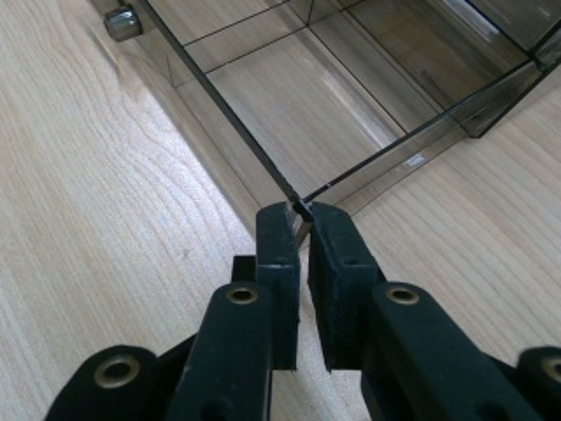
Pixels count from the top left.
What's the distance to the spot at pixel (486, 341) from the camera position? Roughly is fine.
0.13 m
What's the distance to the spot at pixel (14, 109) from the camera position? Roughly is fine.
0.14 m
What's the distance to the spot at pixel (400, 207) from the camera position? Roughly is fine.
0.14 m
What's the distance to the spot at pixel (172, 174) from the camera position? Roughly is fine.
0.13 m
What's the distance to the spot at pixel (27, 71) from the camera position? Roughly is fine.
0.14 m
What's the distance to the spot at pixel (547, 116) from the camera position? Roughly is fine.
0.17 m
